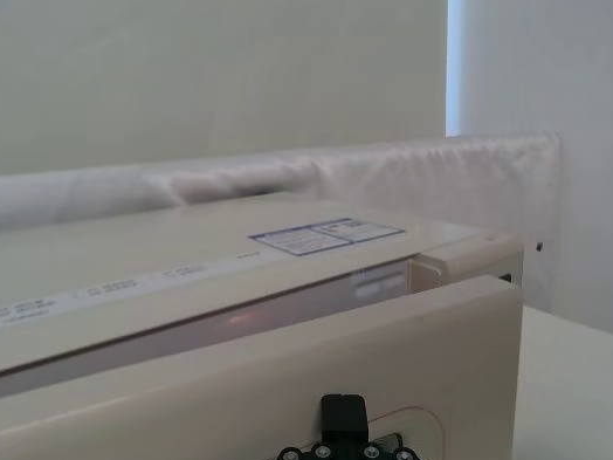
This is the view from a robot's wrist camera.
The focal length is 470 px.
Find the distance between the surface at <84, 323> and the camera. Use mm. 187
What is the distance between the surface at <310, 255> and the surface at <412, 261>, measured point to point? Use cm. 5.9
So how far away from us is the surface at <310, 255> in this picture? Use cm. 27.2
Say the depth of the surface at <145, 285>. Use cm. 23.0
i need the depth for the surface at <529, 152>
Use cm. 80.2
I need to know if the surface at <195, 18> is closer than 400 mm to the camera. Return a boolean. False
